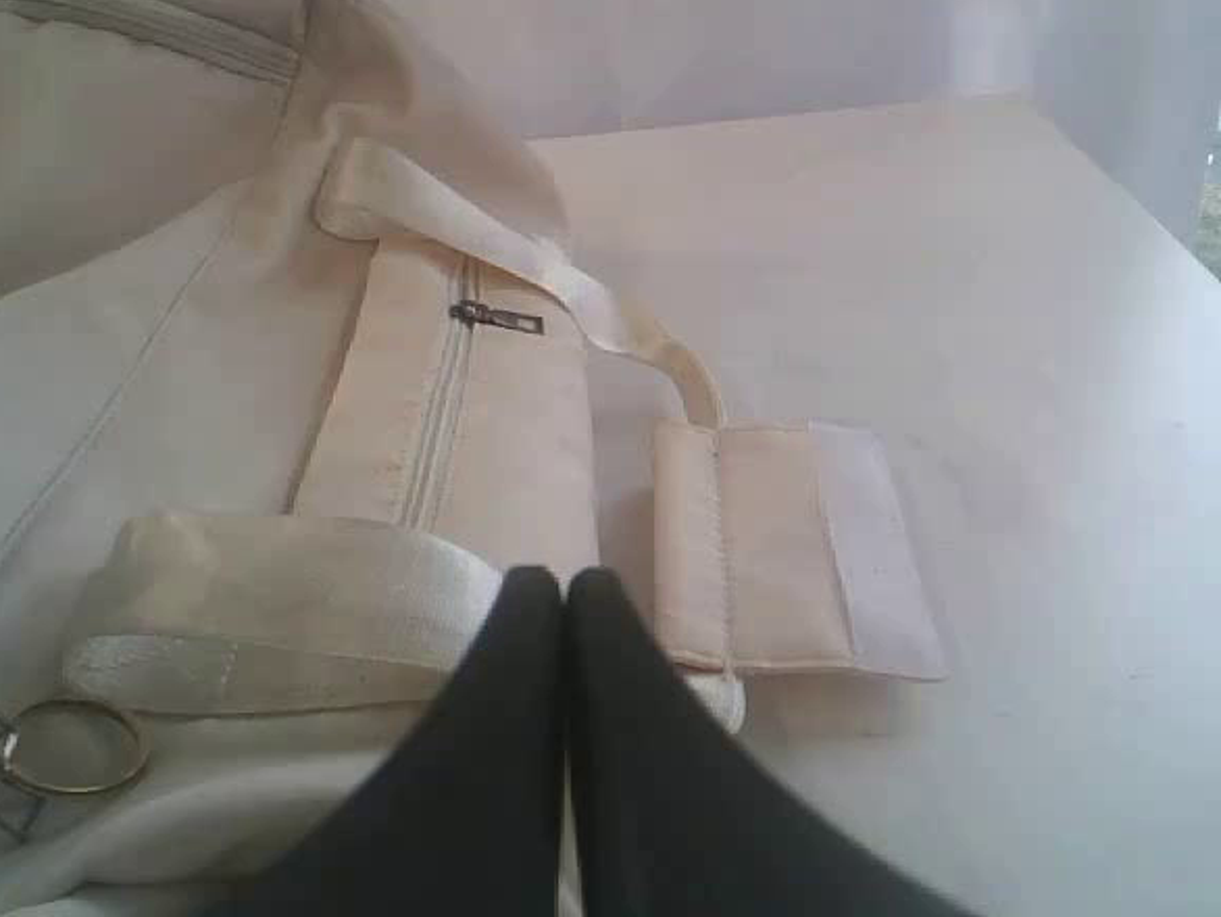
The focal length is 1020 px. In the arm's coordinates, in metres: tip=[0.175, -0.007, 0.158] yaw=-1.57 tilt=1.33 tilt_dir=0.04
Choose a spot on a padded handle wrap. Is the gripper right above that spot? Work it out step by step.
Padded handle wrap: pixel (784, 544)
Going straight down, the gripper lands: below the picture
Error right in the picture ~ 0.060 m
Error up in the picture ~ 0.174 m
Picture right, in the arm's axes = (cos(yaw), sin(yaw)) = (cos(-1.57), sin(-1.57)) = (0.001, -1.000)
Picture up, in the arm's axes = (-sin(yaw), cos(yaw)) = (1.000, 0.001)
Move = error right * picture right + error up * picture up = 0.060 * (0.001, -1.000) + 0.174 * (1.000, 0.001) = (0.174, -0.060) m
Goal = tip + move = (0.175, -0.007) + (0.174, -0.060) = (0.349, -0.067) m
Length of the move = sqrt(0.174**2 + (-0.060)**2) = 0.184 m
Lined up (within 0.02 m)? 0.184 >= 0.02, so no
